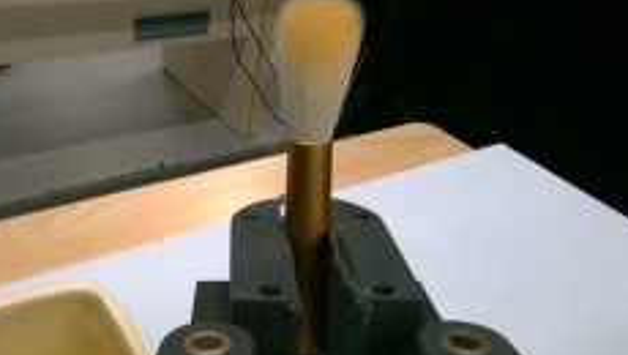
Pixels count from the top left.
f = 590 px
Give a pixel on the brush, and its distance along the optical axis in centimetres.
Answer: (312, 135), 9.4 cm
